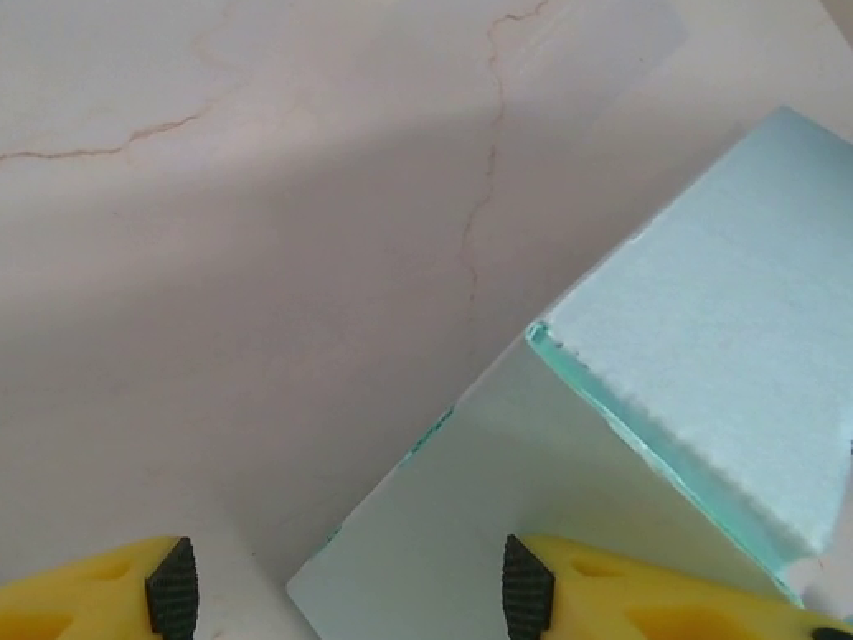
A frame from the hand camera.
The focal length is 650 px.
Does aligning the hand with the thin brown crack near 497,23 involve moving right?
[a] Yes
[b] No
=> [a] Yes
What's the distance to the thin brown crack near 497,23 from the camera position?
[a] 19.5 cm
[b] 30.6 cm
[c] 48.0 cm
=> [b] 30.6 cm
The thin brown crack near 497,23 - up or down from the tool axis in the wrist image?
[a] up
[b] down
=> [a] up
